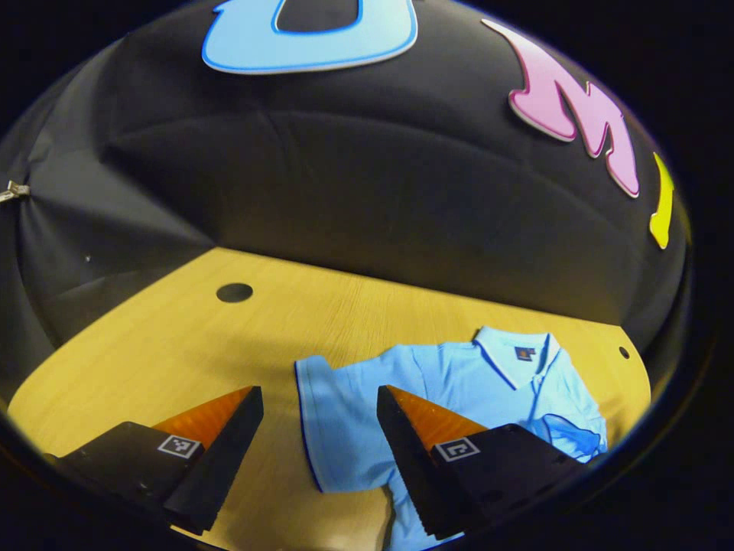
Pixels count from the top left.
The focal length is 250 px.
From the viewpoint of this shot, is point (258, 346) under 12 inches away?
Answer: yep
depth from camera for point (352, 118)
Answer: 8.9 inches
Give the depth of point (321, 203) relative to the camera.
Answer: 12.3 inches
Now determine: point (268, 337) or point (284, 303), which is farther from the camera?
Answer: point (284, 303)
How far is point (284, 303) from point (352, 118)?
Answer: 10.7 inches
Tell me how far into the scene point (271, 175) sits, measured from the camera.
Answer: 11.3 inches
